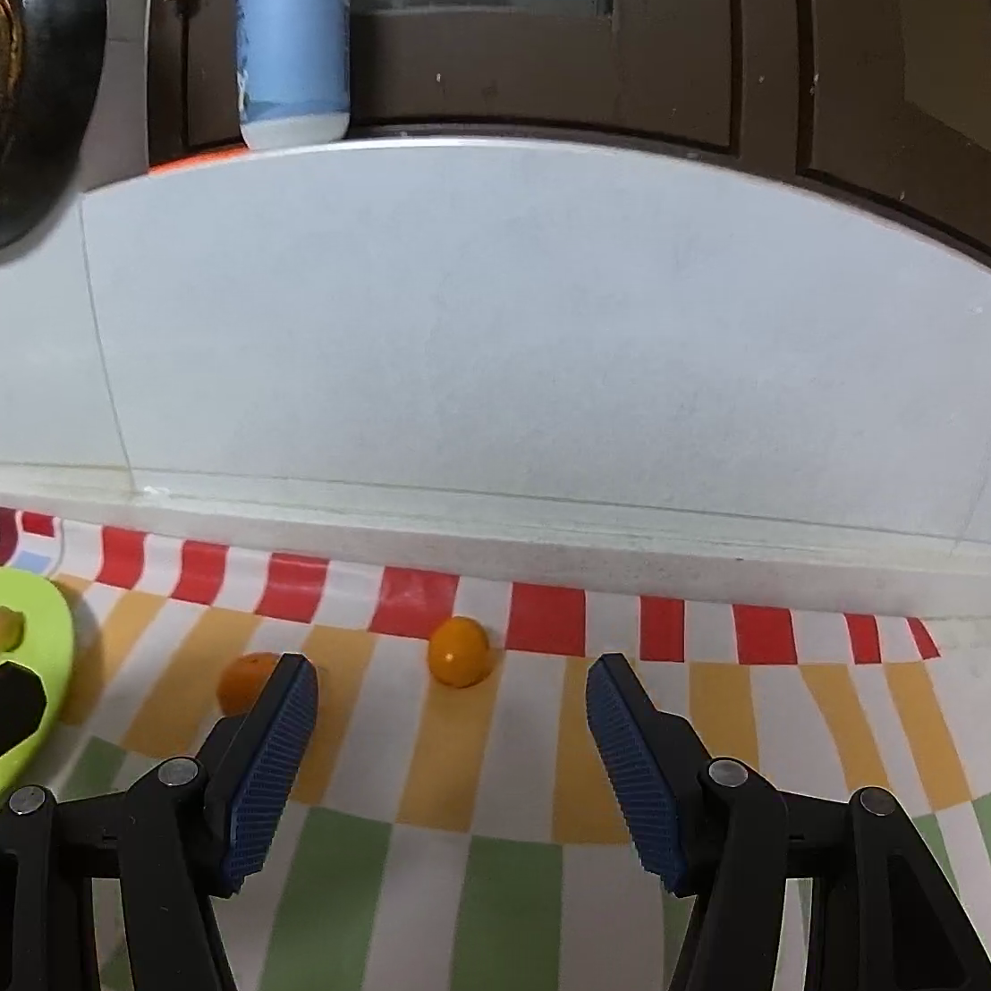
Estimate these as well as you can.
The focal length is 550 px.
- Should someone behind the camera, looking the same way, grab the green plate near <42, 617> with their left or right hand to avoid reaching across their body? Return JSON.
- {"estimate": "left"}
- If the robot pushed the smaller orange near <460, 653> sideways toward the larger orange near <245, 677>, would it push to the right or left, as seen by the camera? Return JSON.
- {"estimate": "left"}
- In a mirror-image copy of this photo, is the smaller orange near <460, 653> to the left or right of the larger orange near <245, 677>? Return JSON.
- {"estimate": "left"}
